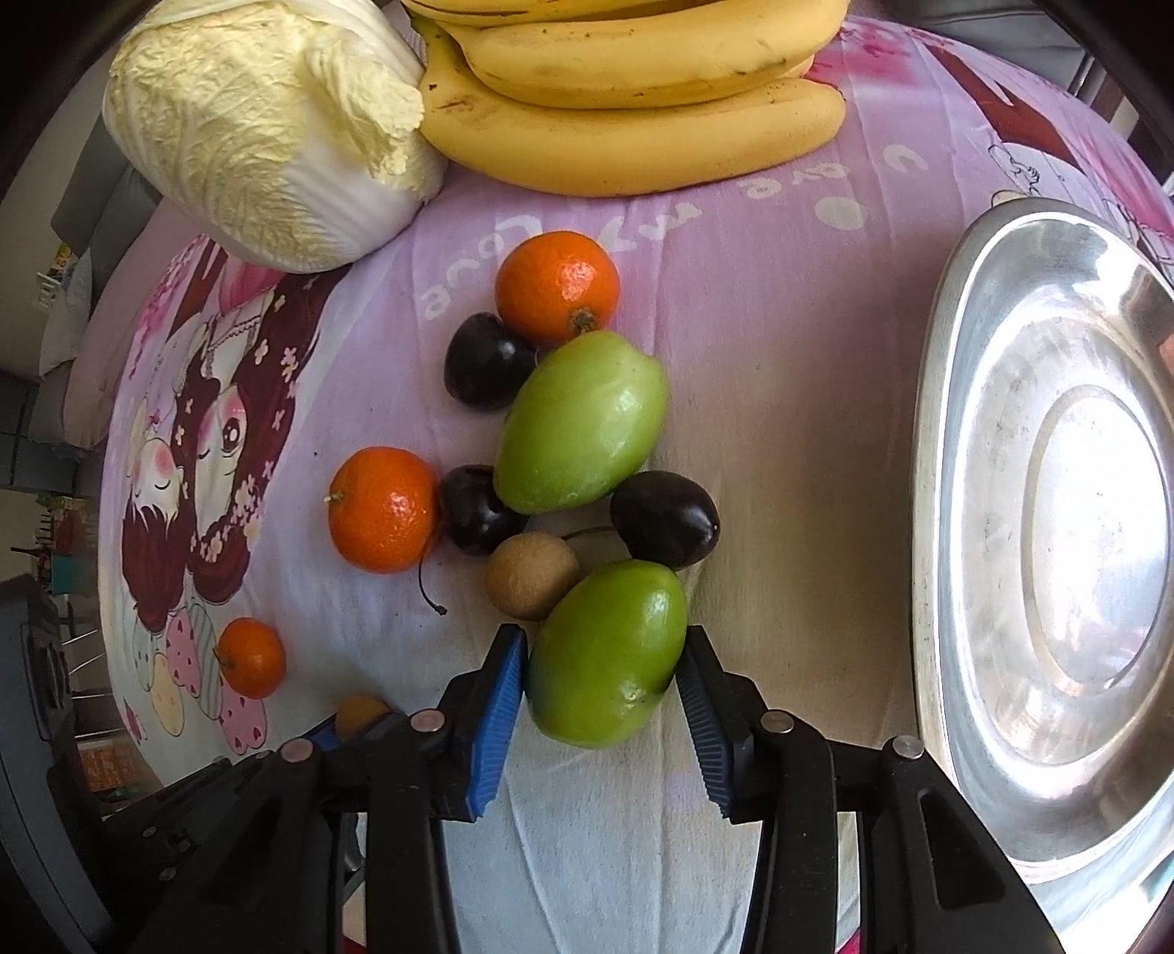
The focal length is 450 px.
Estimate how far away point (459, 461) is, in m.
0.142
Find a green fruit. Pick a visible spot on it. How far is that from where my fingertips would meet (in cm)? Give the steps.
Where the fingertips would meet: pixel (599, 641), depth ≈ 12.9 cm
Green fruit: pixel (585, 422), depth ≈ 10.5 cm
Forward = object depth - fingertip depth = 10.5 - 12.9 = -2.4 cm
Right of the fingertips ≈ -0.4 cm
Down from the fingertips ≈ -5.9 cm
Distance = √(forward² + right² + down²) = √((-2.4)² + (-0.4)² + (-5.9)²) = 6.4 cm
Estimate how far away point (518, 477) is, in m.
0.112
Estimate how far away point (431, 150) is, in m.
0.129
